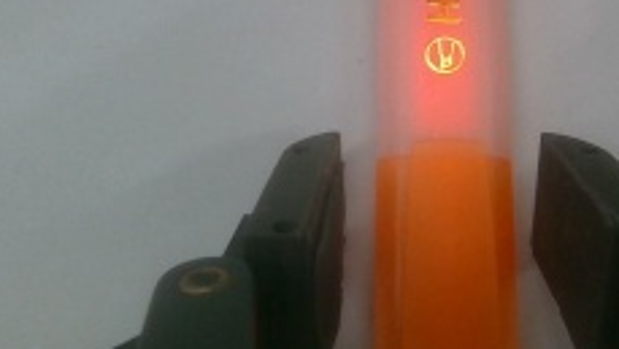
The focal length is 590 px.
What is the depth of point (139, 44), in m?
0.118
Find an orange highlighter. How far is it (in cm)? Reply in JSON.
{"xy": [444, 206], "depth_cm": 9.7}
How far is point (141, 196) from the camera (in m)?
0.110
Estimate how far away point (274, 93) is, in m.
0.116
